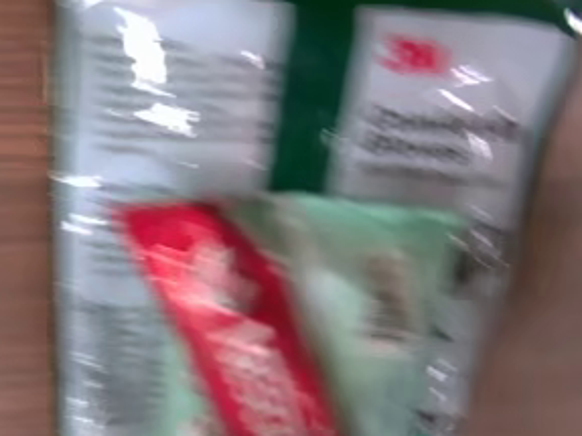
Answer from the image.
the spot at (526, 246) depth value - 21.8 cm
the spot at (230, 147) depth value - 16.7 cm
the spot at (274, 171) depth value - 17.1 cm
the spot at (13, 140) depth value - 16.1 cm
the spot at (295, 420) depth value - 15.1 cm
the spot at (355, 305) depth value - 16.1 cm
